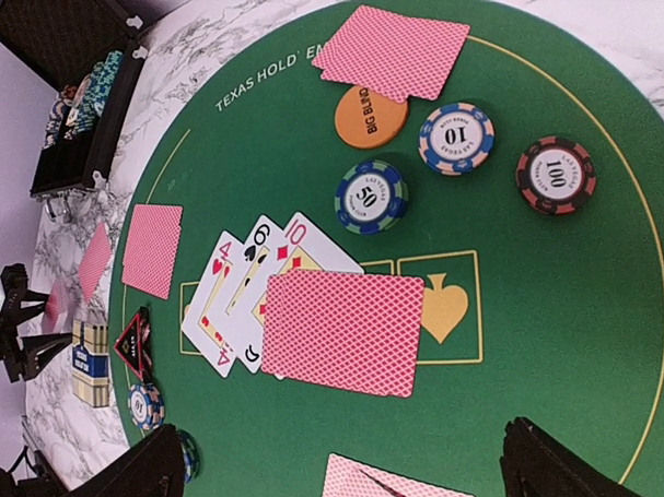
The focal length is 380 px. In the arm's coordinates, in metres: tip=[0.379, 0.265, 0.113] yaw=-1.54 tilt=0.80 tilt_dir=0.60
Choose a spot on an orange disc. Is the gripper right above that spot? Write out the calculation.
Orange disc: pixel (370, 119)
Going straight down, the gripper lands at: (437, 393)
Error right in the picture ≈ -0.030 m
Error up in the picture ≈ 0.157 m
Picture right, in the arm's axes = (cos(yaw), sin(yaw)) = (cos(-1.54), sin(-1.54)) = (0.031, -1.000)
Picture up, in the arm's axes = (-sin(yaw), cos(yaw)) = (1.000, 0.031)
Move = error right × picture right + error up × picture up = -0.030 × (0.031, -1.000) + 0.157 × (1.000, 0.031) = (0.156, 0.035) m
New position = tip + move = (0.379, 0.265) + (0.156, 0.035) = (0.535, 0.300) m
Distance to move = √(0.156² + 0.035²) = 0.160 m
Lined up (within 0.02 m)? 0.160 ≥ 0.02, so no
